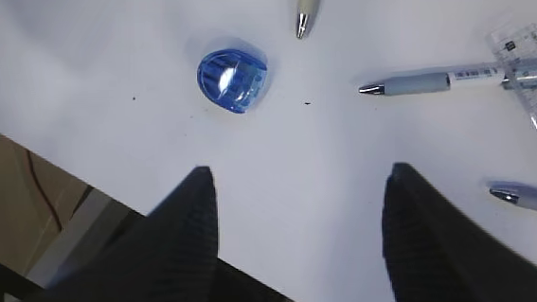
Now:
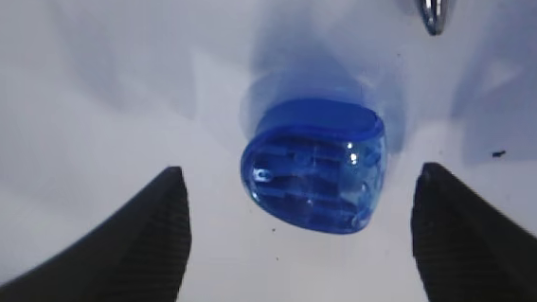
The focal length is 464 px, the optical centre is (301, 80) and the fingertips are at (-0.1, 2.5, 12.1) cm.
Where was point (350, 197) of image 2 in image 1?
[242, 94]
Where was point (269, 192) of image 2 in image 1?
[208, 81]
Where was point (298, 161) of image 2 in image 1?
[226, 71]
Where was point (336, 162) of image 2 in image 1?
[242, 76]
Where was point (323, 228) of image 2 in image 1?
[224, 104]
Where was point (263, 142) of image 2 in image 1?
[215, 55]
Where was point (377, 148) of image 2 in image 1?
[261, 74]
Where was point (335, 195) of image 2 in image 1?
[236, 91]
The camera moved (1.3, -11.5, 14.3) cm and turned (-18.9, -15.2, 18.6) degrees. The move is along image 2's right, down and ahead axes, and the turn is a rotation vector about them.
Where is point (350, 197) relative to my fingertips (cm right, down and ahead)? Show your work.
Same point in image 1: (242, 94)
Lens distortion: small
With the camera's turn undone = (242, 94) rotated by (18.9, 15.2, -18.6) degrees = (347, -63)
Shift in y = -63 − 197 = -260 px
Pixels from centre = -63 − 80 = -143 px
Depth = (focal length × move down − pixels from centre × move ahead) / shift = (464 × (-11.5) − (-143) × 14.3) / (-260) = (-5336 − (-2044.9)) / (-260) = -3291.1 / (-260) = 12.7 cm
Right of the camera = (x − centre x) × depth / focal length = (350 − 301) × 12.7 / 464 = 1.3 cm
Down from the camera = (y − centre y) × depth / focal length = (197 − 80) × 12.7 / 464 = 3.2 cm
From the fingertips = (right, down, depth) − fingertips = (1.3, 3.2, 12.7) − (-0.1, 2.5, 12.1) = (1.4, 0.7, 0.6) cm
Between the fingers? yes
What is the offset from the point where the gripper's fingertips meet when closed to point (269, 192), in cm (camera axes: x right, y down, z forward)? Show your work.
Same point in image 1: (208, 81)
Lens distortion: small
With the camera's turn undone = (208, 81) rotated by (18.9, 15.2, -18.6) degrees = (310, -63)
Shift in y = -63 − 192 = -255 px
Pixels from centre = -63 − 80 = -143 px
Depth = (focal length × move down − pixels from centre × move ahead) / shift = (464 × (-11.5) − (-143) × 14.3) / (-255) = (-5336 − (-2044.9)) / (-255) = -3291.1 / (-255) = 12.9 cm
Right of the camera = (x − centre x) × depth / focal length = (269 − 301) × 12.9 / 464 = -0.9 cm
Down from the camera = (y − centre y) × depth / focal length = (192 − 80) × 12.9 / 464 = 3.1 cm
From the fingertips = (right, down, depth) − fingertips = (-0.9, 3.1, 12.9) − (-0.1, 2.5, 12.1) = (-0.8, 0.6, 0.8) cm
Between the fingers? yes
